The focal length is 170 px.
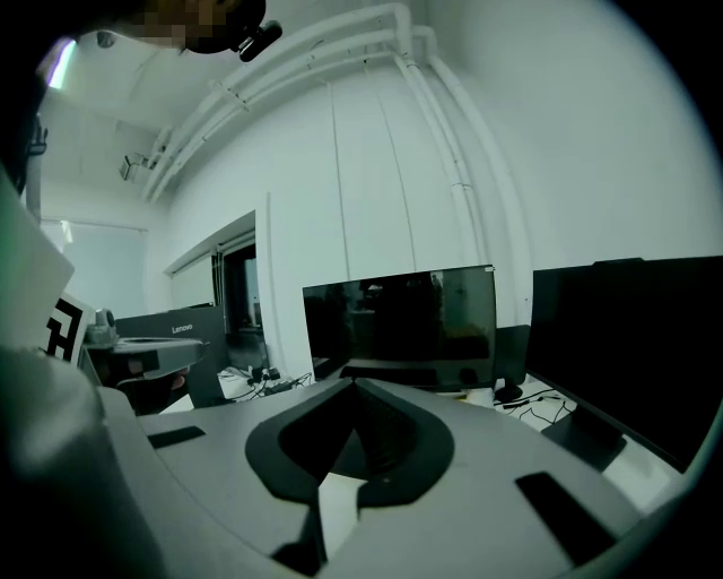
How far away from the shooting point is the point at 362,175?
0.723 m

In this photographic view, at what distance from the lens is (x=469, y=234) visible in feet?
1.793

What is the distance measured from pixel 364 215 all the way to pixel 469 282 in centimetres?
52.7

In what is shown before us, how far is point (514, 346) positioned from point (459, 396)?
264mm

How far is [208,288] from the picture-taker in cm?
132.8

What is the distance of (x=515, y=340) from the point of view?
466 millimetres

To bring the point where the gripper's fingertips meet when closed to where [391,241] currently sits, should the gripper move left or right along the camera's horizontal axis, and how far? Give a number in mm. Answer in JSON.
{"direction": "right", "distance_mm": 137}

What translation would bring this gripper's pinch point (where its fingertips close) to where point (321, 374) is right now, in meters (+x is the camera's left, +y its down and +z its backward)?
(0.137, 0.244, -0.477)

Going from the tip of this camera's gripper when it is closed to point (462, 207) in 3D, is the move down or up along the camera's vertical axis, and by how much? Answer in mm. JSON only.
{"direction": "up", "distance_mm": 378}

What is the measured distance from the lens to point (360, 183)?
2.383 ft

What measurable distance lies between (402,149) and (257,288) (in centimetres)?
127.5

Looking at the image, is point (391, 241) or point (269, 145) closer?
point (391, 241)

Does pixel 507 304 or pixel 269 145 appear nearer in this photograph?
pixel 507 304

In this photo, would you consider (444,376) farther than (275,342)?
No

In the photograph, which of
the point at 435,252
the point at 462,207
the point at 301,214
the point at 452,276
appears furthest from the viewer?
the point at 301,214

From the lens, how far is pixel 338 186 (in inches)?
29.76

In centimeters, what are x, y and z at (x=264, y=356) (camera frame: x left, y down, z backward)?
(54.1, 35.7, -86.1)

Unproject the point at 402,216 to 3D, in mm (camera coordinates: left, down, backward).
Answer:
(-180, -331, -689)

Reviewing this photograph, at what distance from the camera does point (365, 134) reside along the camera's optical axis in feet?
2.305

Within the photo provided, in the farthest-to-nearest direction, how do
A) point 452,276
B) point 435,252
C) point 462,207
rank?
1. point 435,252
2. point 462,207
3. point 452,276

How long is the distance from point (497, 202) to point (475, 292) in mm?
475

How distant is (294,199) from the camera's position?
0.825m

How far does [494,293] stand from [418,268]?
326 millimetres

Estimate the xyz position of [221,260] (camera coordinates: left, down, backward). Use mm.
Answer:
(1235, -292, -1266)

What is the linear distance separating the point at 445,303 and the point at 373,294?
0.210m

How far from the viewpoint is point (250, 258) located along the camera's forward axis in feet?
3.831

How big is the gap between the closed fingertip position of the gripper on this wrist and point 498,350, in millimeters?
641
